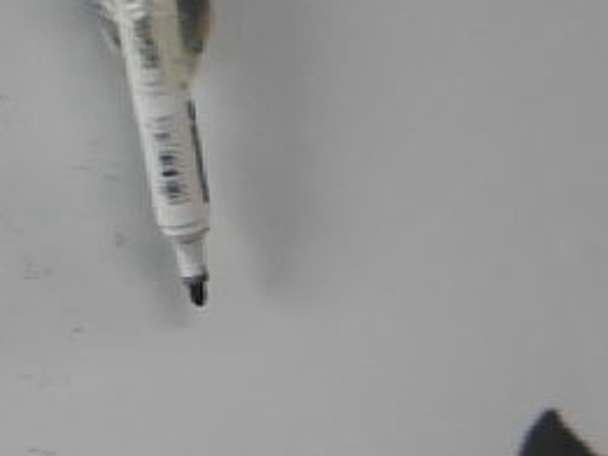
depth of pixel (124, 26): 282 millimetres
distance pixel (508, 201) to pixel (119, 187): 111 millimetres
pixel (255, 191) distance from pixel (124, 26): 64 millimetres
